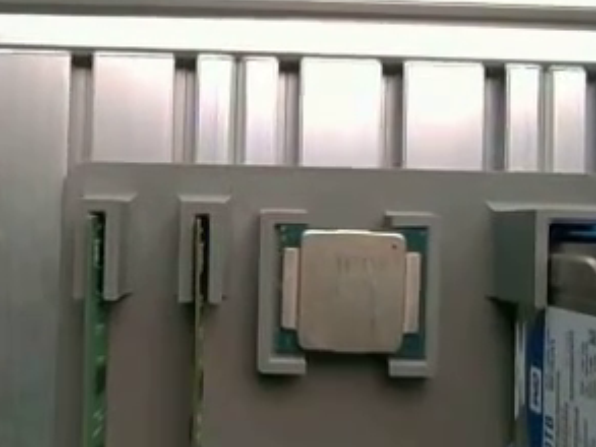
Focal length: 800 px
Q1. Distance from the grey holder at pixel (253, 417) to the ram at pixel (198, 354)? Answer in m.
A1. About 0.033 m.

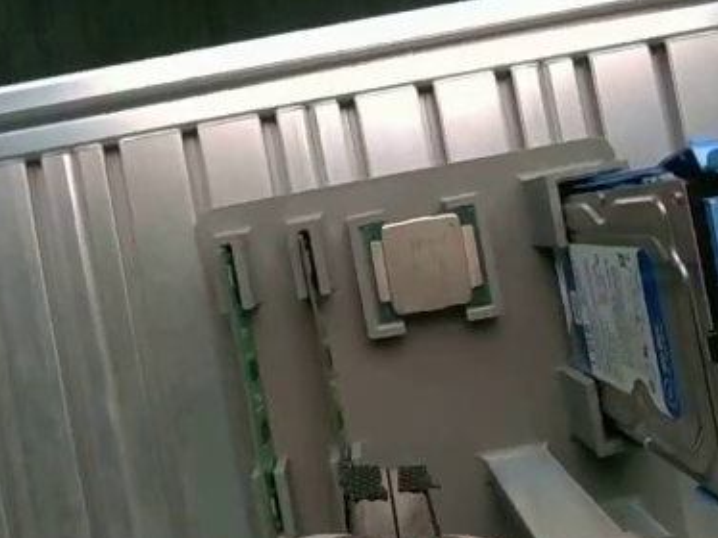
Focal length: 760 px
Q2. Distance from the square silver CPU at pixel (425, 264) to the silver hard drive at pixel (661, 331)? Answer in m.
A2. About 0.123 m.

